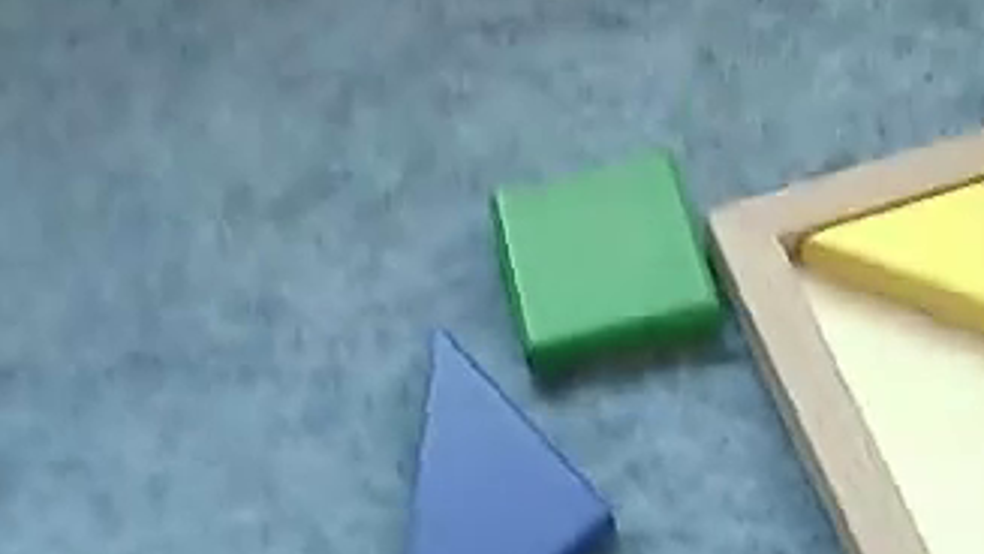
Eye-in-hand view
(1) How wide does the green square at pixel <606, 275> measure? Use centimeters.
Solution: Looks like 3.4 cm.
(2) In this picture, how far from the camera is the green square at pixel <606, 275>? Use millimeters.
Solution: Close to 240 mm.
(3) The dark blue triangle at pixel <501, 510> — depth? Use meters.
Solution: The camera is 0.227 m from the dark blue triangle at pixel <501, 510>.
